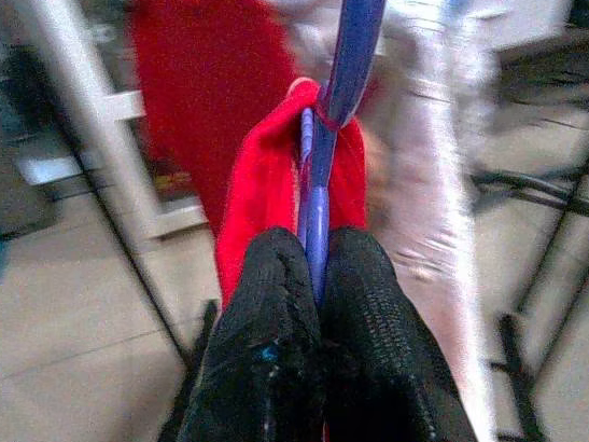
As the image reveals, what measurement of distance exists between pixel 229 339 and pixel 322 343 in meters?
0.014

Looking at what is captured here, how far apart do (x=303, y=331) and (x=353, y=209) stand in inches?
3.21

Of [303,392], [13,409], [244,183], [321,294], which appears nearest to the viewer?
[303,392]

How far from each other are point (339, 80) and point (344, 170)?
0.210 feet

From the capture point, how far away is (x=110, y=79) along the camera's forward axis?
0.907 metres

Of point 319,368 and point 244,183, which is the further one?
point 244,183

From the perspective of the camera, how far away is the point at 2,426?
873mm

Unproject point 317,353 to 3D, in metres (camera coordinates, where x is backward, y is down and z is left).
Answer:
(-0.062, 0.019, -0.003)

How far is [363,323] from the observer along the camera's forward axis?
66 mm

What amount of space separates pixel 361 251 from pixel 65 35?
96.7 cm

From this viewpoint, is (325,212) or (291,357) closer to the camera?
(291,357)

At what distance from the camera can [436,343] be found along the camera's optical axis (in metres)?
0.068

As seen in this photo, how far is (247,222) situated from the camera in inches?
4.90

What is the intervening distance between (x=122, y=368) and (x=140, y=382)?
0.060m

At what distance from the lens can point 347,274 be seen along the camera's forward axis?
7.7cm

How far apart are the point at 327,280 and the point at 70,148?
1.757 feet

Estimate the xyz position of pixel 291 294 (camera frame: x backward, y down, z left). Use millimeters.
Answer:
(-68, 12, 1)

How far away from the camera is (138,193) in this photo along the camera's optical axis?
1059 millimetres

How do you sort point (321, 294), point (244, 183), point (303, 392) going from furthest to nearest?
1. point (244, 183)
2. point (321, 294)
3. point (303, 392)

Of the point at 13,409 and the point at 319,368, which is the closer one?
the point at 319,368

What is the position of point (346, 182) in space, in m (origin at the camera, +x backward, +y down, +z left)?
(-0.139, -0.012, -0.016)

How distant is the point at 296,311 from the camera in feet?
0.215

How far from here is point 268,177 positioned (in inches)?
5.04
